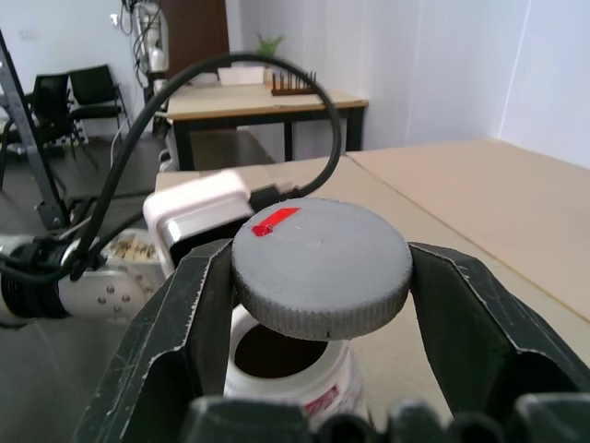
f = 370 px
In this image, the depth of point (231, 281) is roughly 0.096 m.
From the lens, point (206, 304) is about 0.073 m away.
Point (295, 323) sits 0.081 m from the camera.
